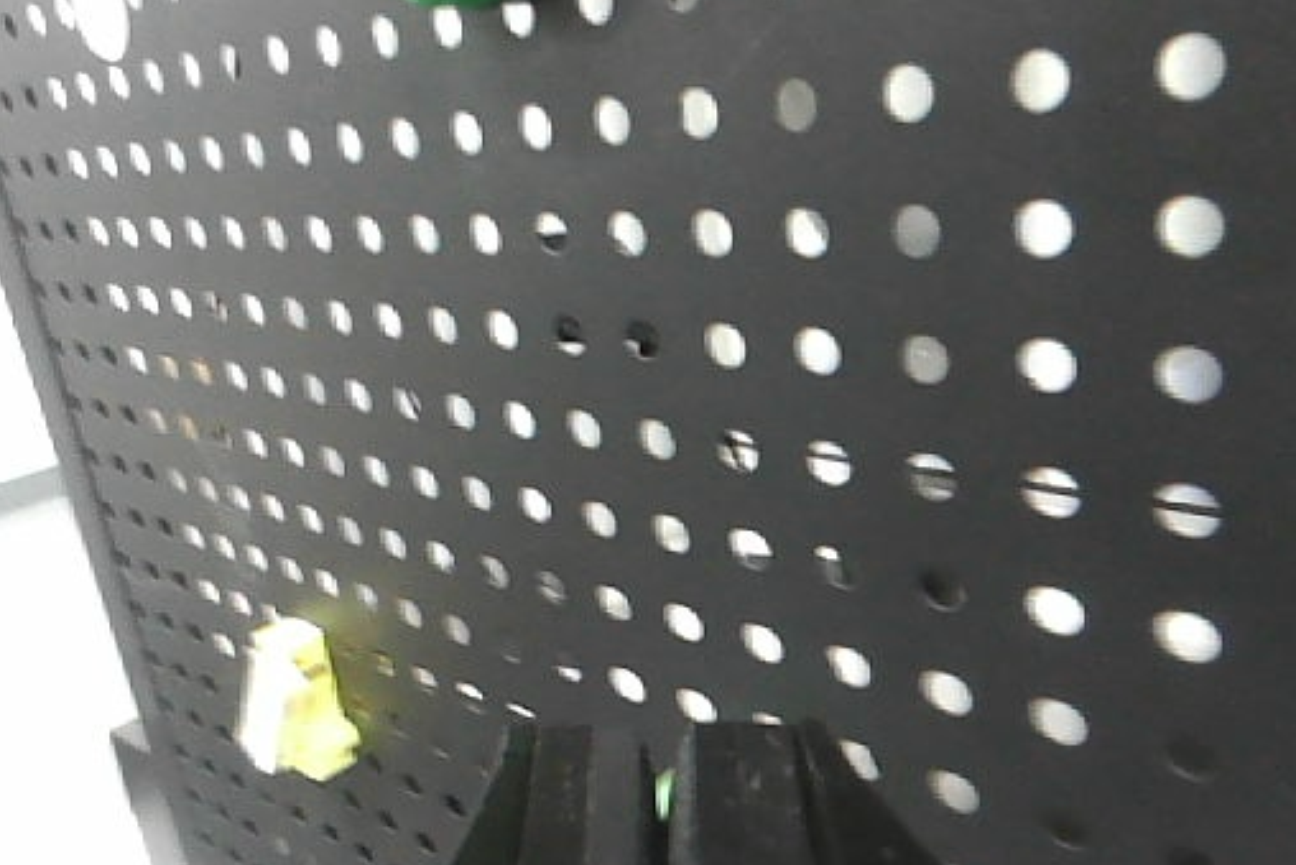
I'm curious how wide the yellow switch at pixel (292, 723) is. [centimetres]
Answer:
2.3 cm
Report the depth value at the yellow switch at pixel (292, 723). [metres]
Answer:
0.287 m
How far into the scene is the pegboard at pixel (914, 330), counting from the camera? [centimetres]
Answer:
16.7 cm
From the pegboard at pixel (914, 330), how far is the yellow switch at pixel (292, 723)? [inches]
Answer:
7.2 in
